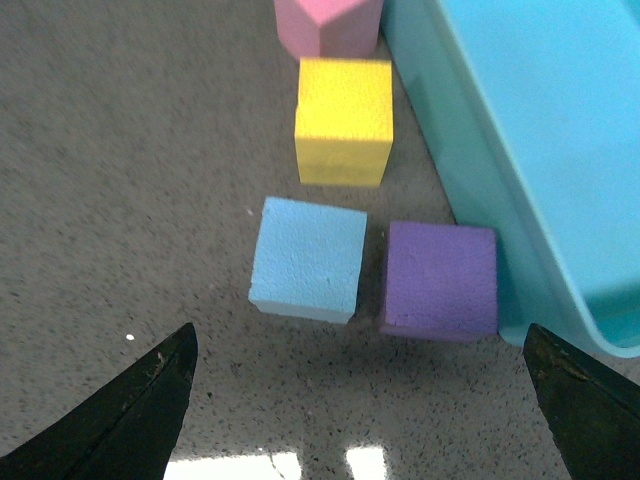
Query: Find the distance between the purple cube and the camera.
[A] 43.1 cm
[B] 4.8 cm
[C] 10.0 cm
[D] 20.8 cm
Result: D
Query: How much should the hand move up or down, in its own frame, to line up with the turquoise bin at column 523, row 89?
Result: 1.9 cm up
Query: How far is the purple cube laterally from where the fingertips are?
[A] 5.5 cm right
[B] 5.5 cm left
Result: A
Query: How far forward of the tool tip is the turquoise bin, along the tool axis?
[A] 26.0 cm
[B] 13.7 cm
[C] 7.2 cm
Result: A
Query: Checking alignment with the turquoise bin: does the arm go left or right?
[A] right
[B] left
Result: A
